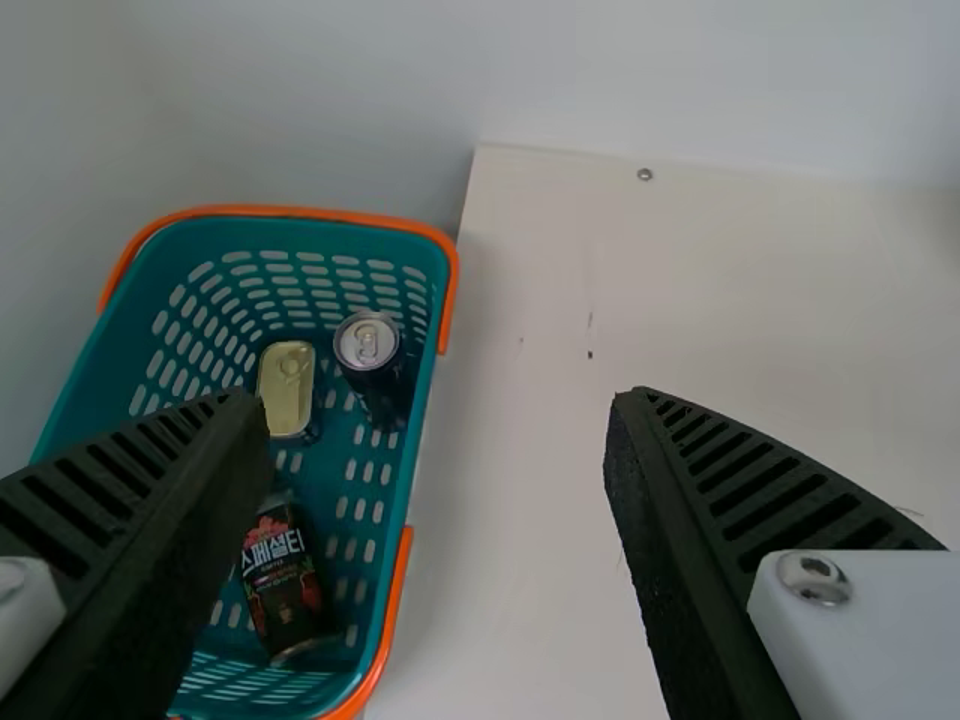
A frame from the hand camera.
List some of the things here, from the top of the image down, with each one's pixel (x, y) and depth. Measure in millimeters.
1. teal plastic basket: [192, 303], 528 mm
2. black beverage can: [368, 345], 478 mm
3. black beverage can: [290, 612], 464 mm

